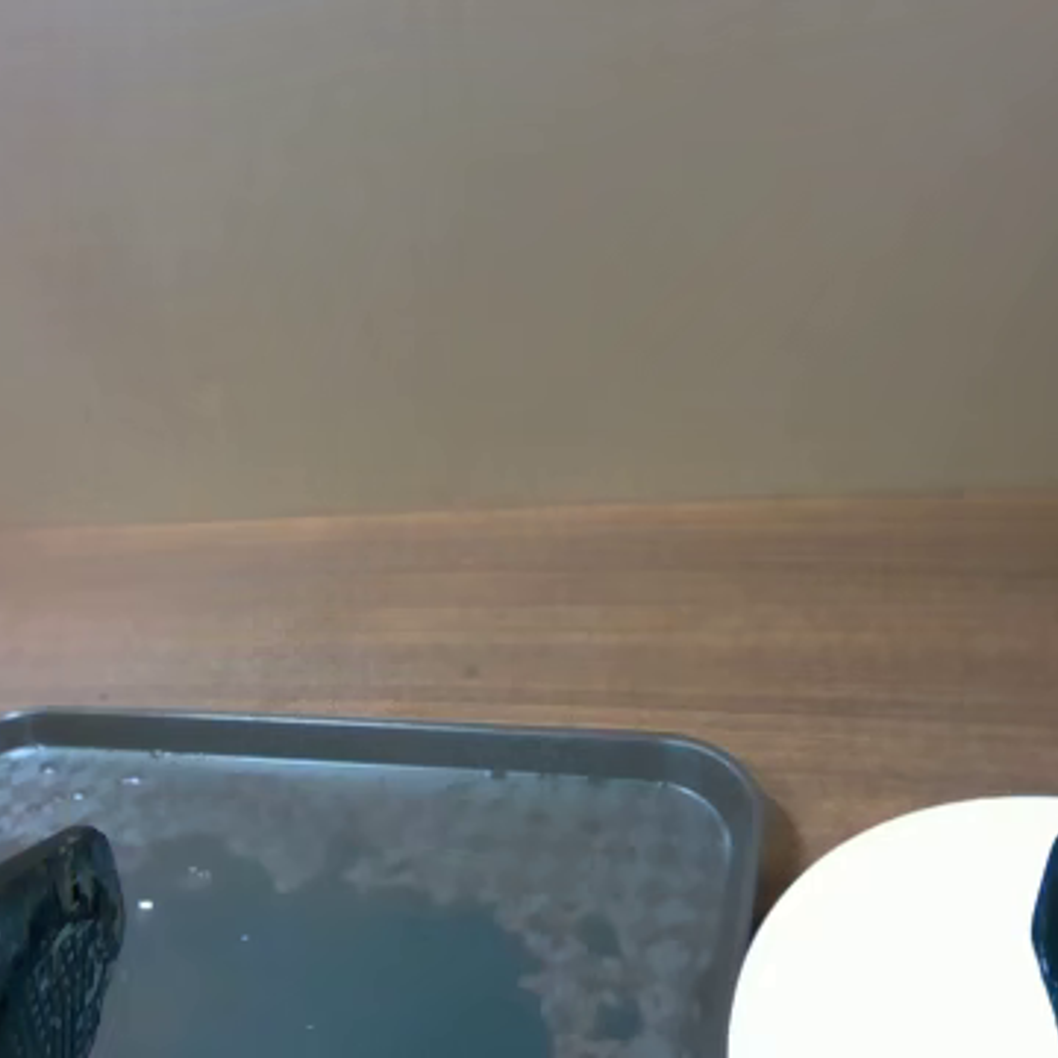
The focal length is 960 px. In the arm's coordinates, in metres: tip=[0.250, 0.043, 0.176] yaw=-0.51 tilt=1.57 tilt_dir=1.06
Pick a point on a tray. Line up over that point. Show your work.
Tray: pixel (421, 886)
Going straight down, the gripper lands: below the picture
Offset right in the picture ≈ -0.086 m
Offset up in the picture ≈ 0.189 m
Picture right, in the arm's axes = (cos(yaw), sin(yaw)) = (cos(-0.51), sin(-0.51)) = (0.873, -0.488)
Picture up, in the arm's axes = (-sin(yaw), cos(yaw)) = (0.488, 0.873)
Move = offset right × picture right + offset up × picture up = -0.086 × (0.873, -0.488) + 0.189 × (0.488, 0.873) = (0.017, 0.207) m
Goal = tip + move = (0.250, 0.043) + (0.017, 0.207) = (0.267, 0.250) m
Distance to move = √(0.017² + 0.207²) = 0.208 m
Lined up to begin with (within 0.02 m)? 0.208 ≥ 0.02, so no
